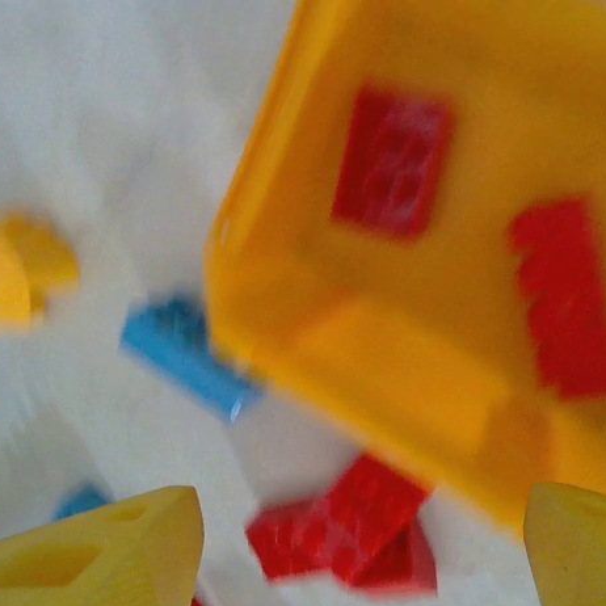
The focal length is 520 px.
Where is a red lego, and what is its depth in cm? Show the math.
Location: (399, 137)
Edges: (379, 231), (408, 96)
Apparent span = sqrt((408 - 379)**2 + (231 - 96)**2) = 138 px
Physical span ~ 4.7 cm
Depth = focal length * physical span / apparent span = 520 * 4.7 / 138 = 17.7 cm
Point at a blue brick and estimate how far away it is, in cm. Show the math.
Location: (165, 333)
Edges: (140, 310), (260, 395)
Apparent span = sqrt((260 - 140)**2 + (395 - 310)**2) = 147 px
Physical span ~ 6.4 cm
Depth = focal length * physical span / apparent span = 520 * 6.4 / 147 = 22.6 cm
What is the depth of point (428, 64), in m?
0.188
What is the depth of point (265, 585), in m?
0.277
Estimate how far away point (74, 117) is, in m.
0.244
